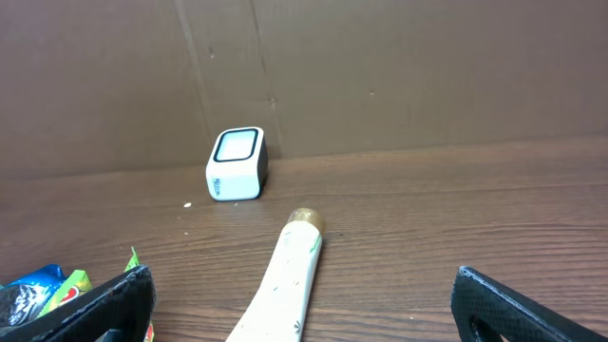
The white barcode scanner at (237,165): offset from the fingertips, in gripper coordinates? left: 10.6 cm, down: 13.1 cm and forward: 38.7 cm
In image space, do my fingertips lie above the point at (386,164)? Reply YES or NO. NO
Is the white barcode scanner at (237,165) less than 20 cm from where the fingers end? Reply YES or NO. NO
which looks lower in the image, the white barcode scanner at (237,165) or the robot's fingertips the robot's fingertips
